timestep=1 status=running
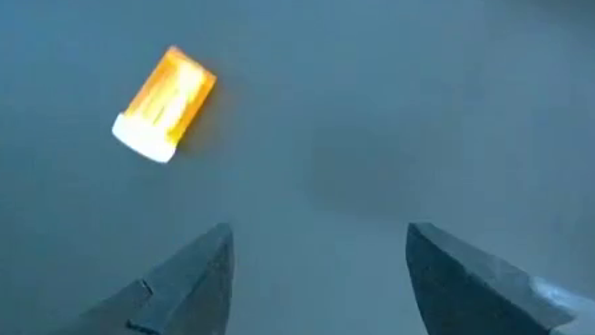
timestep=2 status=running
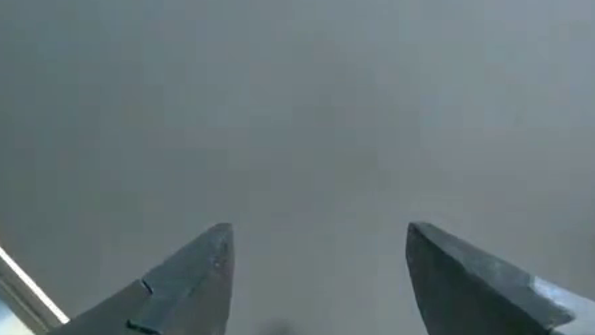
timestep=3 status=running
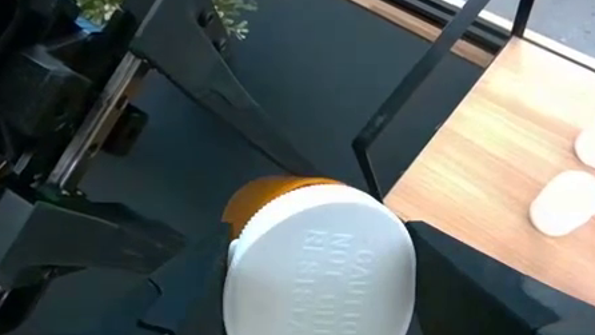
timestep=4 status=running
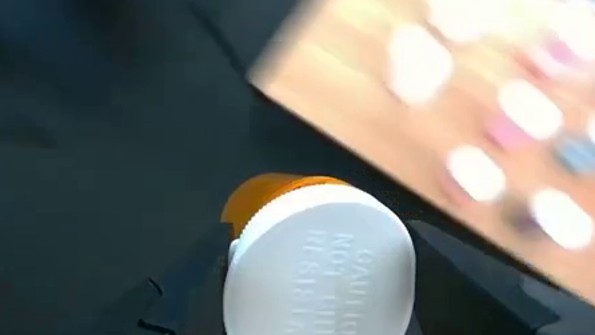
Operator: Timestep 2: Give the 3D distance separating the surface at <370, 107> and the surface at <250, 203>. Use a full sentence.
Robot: distance from the surface at <370, 107> to the surface at <250, 203> is roughly 0.092 m
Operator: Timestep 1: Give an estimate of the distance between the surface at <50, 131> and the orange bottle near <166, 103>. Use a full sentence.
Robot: The actual distance between the surface at <50, 131> and the orange bottle near <166, 103> is close to 0.123 m.
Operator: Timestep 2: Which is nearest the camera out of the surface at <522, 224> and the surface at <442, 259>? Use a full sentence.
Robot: Of the surface at <522, 224> and the surface at <442, 259>, the shallower in depth is the surface at <442, 259>.
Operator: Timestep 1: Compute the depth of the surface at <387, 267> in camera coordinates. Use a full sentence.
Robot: The camera sees the surface at <387, 267> at a depth of 0.312 m.
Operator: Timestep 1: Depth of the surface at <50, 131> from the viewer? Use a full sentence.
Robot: The surface at <50, 131> appears at a camera distance of 0.353 m.
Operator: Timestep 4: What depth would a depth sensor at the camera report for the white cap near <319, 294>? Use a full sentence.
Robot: The image puts the white cap near <319, 294> at a depth of 0.091 m.
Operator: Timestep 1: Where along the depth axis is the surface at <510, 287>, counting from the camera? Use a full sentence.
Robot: From where the picture was taken, the surface at <510, 287> is about 0.071 m away.
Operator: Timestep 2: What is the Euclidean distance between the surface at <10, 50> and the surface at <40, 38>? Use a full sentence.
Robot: distance from the surface at <10, 50> to the surface at <40, 38> is roughly 0.021 m
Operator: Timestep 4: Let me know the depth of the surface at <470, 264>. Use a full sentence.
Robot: The surface at <470, 264> appears at a camera distance of 0.080 m.
